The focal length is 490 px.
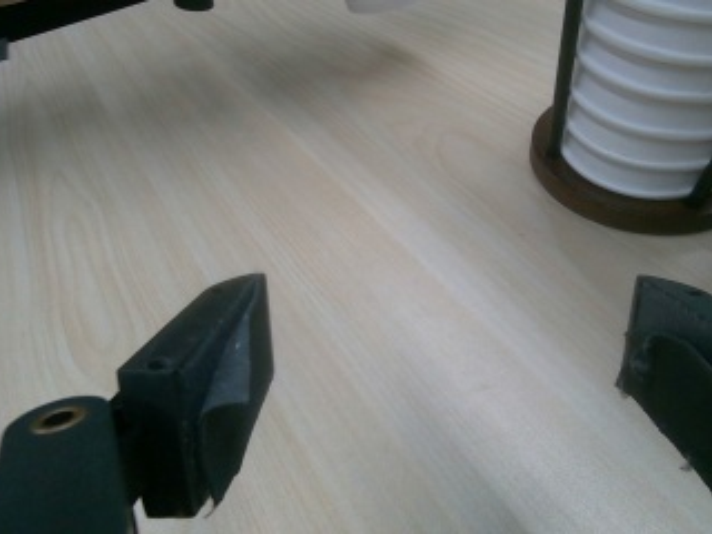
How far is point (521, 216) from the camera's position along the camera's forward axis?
0.729 feet

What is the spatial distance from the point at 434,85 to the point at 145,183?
18.5 cm

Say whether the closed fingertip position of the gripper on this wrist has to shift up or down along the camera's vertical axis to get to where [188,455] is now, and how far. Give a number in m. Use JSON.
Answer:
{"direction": "down", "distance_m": 0.019}

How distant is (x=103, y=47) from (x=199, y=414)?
0.436 metres

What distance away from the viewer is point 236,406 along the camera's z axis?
0.078 metres

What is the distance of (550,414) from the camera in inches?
6.31

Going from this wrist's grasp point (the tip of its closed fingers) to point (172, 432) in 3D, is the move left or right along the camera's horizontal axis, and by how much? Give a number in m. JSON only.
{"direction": "left", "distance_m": 0.044}

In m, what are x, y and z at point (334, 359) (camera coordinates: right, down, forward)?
(-0.008, 0.036, 0.189)

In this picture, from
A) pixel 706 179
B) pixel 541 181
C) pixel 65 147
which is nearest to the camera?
pixel 706 179

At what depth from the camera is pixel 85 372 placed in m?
0.203

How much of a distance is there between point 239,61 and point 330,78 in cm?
8.1

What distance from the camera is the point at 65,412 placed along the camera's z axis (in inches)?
2.62

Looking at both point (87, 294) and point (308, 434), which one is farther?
point (87, 294)

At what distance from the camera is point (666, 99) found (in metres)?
0.164

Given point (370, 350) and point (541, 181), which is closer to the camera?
point (370, 350)

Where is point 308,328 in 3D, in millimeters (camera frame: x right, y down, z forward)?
(-19, 25, 200)

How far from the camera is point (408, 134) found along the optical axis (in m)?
0.278

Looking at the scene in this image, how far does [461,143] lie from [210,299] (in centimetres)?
21.0

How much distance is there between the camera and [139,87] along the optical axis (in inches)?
14.13

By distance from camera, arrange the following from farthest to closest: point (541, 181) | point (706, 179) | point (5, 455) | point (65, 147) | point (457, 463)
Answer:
point (65, 147), point (541, 181), point (706, 179), point (457, 463), point (5, 455)

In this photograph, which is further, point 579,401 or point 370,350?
point 370,350

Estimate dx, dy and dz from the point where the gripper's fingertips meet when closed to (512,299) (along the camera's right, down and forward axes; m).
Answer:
(0.045, 0.007, 0.082)

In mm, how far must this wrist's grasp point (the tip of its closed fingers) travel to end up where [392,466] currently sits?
76

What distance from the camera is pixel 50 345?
0.706ft

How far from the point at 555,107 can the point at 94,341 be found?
0.223 meters

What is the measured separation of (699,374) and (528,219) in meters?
0.158

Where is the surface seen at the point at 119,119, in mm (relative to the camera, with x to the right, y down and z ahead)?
(-155, -98, 333)
